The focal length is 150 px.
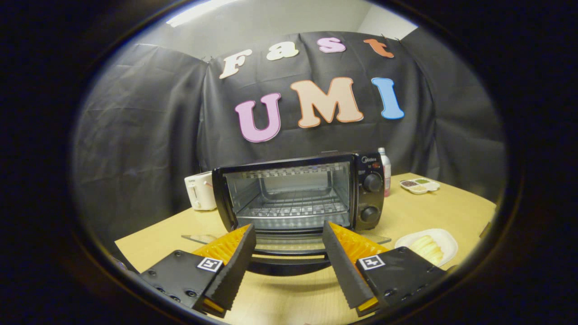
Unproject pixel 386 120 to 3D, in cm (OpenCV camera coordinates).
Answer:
(51.6, -30.0, 65.3)

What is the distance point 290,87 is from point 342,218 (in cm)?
78.7

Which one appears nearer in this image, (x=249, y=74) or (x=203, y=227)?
(x=203, y=227)

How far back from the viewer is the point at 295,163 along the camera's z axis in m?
0.267

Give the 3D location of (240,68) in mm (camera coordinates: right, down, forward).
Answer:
(-375, -832, 782)

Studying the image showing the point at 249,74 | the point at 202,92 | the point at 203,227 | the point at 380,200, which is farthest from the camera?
the point at 202,92

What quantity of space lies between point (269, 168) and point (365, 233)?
0.274 metres

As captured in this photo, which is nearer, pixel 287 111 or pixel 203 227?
pixel 203 227

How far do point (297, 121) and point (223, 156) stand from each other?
523 millimetres

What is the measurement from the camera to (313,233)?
0.925ft

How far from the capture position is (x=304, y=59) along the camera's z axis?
67.9 cm

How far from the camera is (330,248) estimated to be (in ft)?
0.356

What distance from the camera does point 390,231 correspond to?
26.5 cm

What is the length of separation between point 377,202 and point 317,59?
3.103ft

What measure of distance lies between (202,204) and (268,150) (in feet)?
1.567

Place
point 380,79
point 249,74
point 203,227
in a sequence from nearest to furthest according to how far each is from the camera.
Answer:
1. point 203,227
2. point 380,79
3. point 249,74

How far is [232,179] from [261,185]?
0.191m

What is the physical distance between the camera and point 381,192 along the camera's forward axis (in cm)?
25.1

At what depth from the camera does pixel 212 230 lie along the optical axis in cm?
35.6

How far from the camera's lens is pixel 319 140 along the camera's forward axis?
74.4 centimetres

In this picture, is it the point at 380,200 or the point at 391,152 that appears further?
the point at 391,152

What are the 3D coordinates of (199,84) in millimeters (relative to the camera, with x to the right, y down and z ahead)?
(-757, -784, 823)

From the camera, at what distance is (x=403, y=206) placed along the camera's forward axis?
0.360 metres
